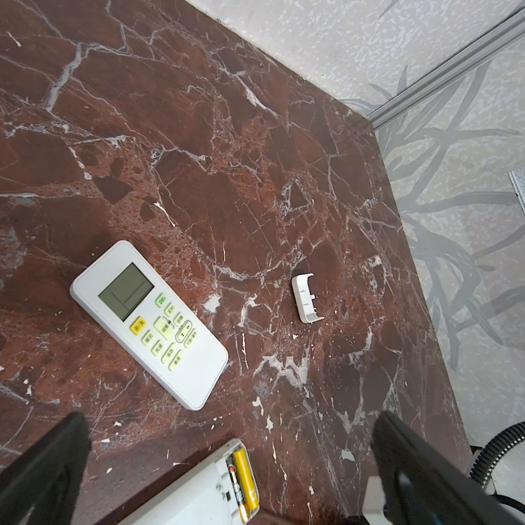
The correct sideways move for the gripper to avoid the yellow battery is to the left.
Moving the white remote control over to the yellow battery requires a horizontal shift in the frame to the right.
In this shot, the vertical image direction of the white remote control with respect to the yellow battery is up.
